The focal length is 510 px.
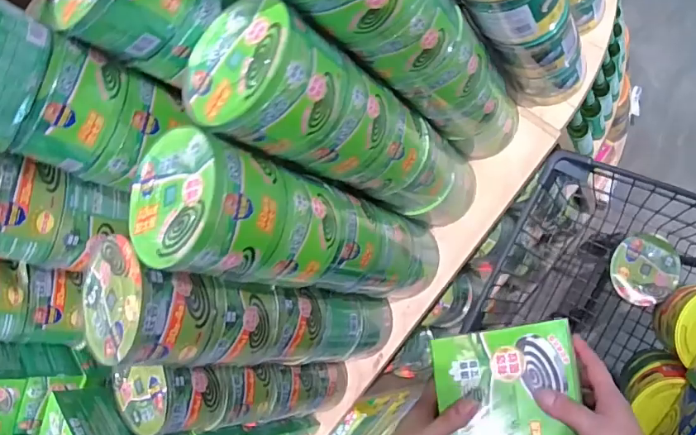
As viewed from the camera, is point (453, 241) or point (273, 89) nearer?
point (273, 89)

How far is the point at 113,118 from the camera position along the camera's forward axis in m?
0.481

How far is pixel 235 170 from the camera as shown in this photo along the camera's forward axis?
454mm

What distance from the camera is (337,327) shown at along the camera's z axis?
0.726 metres

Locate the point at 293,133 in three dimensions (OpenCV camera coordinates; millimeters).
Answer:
(-54, -80, 480)

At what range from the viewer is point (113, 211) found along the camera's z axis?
1.910ft

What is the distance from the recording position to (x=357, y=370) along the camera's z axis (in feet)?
2.884

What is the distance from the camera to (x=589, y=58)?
75.5cm

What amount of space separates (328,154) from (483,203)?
37.9cm

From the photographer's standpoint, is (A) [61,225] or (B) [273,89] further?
(A) [61,225]

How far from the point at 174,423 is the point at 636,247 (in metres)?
0.808

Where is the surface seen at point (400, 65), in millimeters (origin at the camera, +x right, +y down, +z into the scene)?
(55, -172, 557)

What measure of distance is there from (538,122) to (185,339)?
0.641 m

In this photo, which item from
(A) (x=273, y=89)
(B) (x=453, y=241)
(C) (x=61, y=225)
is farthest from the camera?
(B) (x=453, y=241)

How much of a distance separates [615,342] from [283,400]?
64.8 cm

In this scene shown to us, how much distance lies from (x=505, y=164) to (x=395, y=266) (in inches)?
10.30

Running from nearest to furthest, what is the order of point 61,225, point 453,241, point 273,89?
point 273,89 < point 61,225 < point 453,241

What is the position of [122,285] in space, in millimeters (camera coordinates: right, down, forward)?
(-236, 65, 482)

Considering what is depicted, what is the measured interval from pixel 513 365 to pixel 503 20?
439 millimetres

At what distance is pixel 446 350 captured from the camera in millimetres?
459

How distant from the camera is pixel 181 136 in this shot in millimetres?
473

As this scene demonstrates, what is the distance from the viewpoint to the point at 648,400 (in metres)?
0.598
